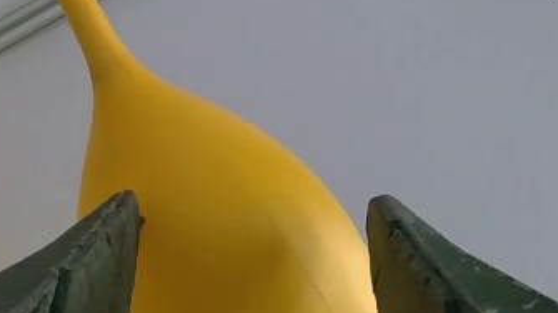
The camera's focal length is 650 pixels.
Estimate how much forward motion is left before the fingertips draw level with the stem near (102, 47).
Counting only the direction the gripper points, the stem near (102, 47) is ahead of the jaw tips by 5.0 centimeters.
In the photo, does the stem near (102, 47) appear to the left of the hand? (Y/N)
Y
